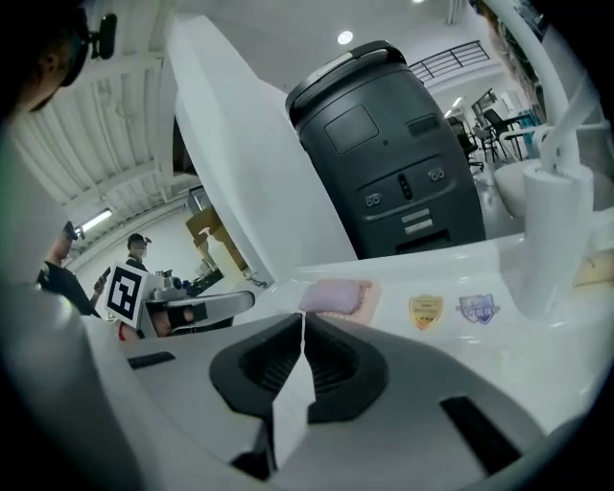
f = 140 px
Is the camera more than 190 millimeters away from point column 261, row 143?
Yes

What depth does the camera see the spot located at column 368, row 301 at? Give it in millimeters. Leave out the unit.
173

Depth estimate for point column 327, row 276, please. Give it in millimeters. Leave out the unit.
275

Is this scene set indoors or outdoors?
Indoors

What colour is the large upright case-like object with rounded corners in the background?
Dark grey or black

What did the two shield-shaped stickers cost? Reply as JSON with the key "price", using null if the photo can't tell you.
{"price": null}

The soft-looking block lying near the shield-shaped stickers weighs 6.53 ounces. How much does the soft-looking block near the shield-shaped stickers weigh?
6.53 ounces

